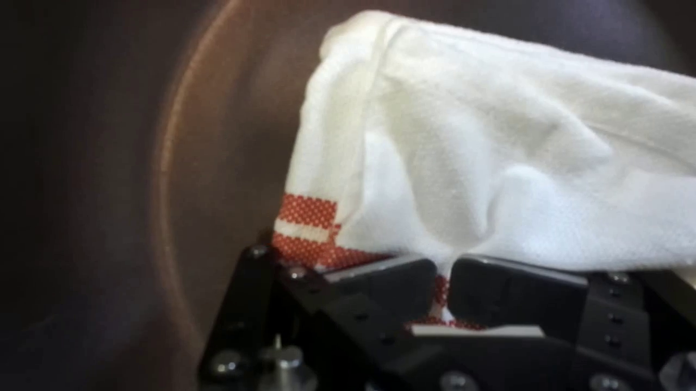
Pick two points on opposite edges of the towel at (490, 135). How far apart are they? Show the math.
Physical span ≈ 7.1 cm
Endpoints: (485, 254), (496, 36)
Apparent span = √((496 − 485)² + (254 − 36)²) = 218 px
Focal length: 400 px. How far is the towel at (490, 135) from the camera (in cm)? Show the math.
Depth = focal length × physical span / apparent span = 400 × 7.1 / 218 = 13.0 cm
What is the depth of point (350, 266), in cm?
12.8
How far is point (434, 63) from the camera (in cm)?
12.8
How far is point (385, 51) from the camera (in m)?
0.131
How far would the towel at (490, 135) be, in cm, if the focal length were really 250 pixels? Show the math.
Depth = focal length × physical span / apparent span = 250 × 7.1 / 218 = 8.1 cm
